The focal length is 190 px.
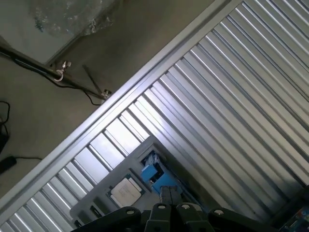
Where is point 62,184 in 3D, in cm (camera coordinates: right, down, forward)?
(-16.9, 12.1, 34.6)

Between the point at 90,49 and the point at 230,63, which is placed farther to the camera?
the point at 90,49

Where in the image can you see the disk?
(154, 173)

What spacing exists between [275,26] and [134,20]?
1035 mm

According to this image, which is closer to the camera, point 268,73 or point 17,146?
point 268,73

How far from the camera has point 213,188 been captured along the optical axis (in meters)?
0.342

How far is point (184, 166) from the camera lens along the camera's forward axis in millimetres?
344

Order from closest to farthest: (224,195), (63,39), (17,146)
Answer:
(224,195) → (63,39) → (17,146)

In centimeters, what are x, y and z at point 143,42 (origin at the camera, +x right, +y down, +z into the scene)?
(-6.7, -48.0, 120.7)

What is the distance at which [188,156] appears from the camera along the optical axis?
1.134ft

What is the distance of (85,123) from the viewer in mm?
350

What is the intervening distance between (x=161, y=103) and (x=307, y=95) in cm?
27.3

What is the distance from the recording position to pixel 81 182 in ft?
1.133

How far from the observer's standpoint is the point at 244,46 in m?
0.358

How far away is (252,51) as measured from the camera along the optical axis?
0.357 m

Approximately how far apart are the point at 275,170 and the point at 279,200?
5.5 centimetres

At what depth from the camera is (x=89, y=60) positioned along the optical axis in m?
1.208

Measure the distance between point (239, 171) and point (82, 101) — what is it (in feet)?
3.512
